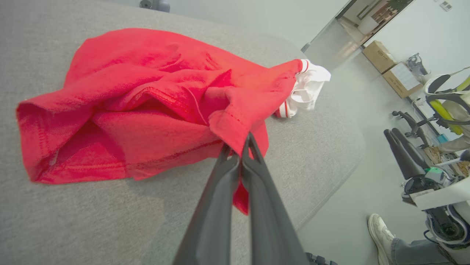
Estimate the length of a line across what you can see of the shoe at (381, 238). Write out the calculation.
Physical size ≈ 8.9 cm
Edge pixels: (374, 241), (393, 235)
Size in pixels = √((393 - 374)² + (241 - 235)²) = 20 px
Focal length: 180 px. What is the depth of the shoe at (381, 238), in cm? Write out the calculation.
Depth = focal length · physical size / size in pixels = 180 · 8.9 / 20 = 80.1 cm
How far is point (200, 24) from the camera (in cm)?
36.2
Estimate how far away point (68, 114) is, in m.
0.153
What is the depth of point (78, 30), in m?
0.220
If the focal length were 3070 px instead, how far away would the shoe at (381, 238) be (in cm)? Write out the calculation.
Depth = focal length · physical size / size in pixels = 3070 · 8.9 / 20 = 1366.2 cm
